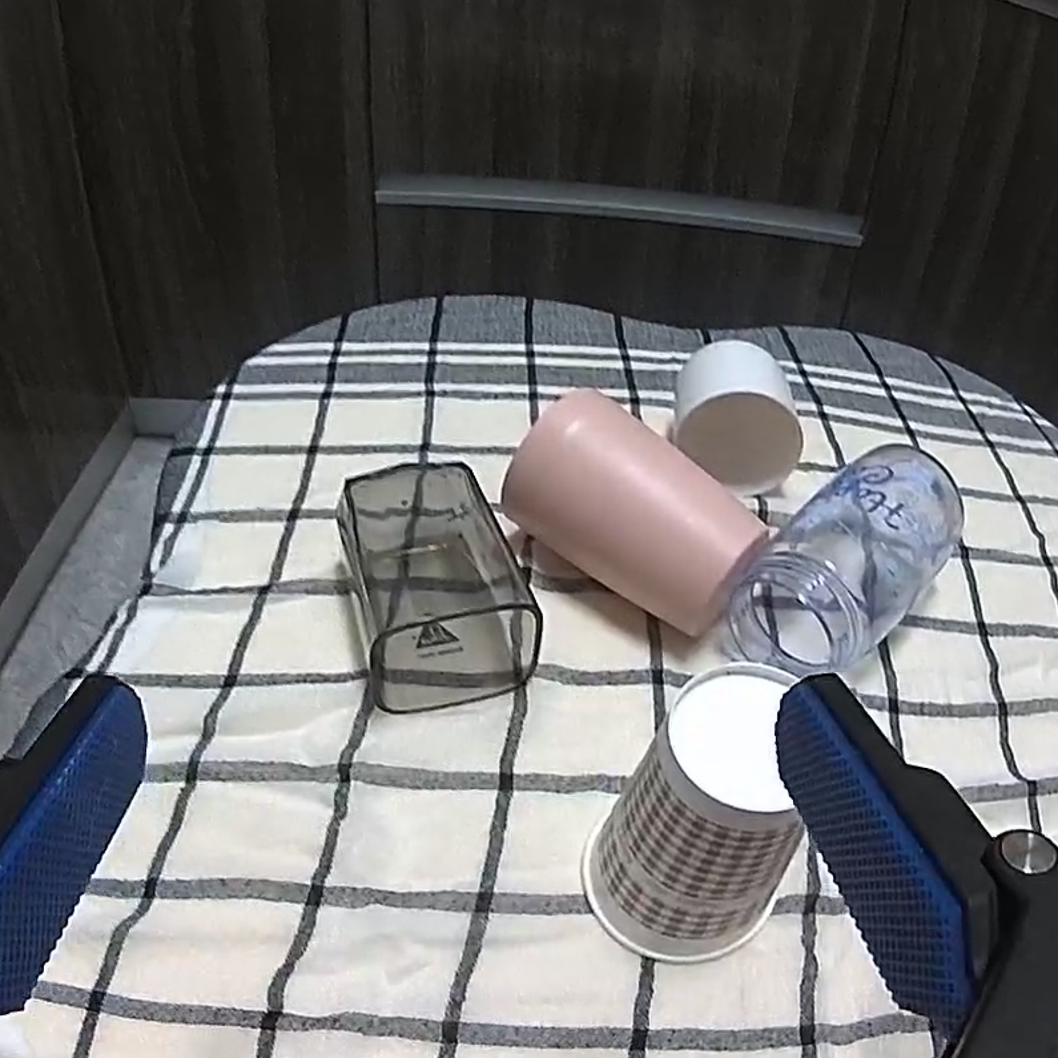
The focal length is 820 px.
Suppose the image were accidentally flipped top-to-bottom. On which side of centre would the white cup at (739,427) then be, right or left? Right.
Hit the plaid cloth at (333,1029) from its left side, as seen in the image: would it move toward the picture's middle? Yes.
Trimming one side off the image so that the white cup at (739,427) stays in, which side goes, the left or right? Left.
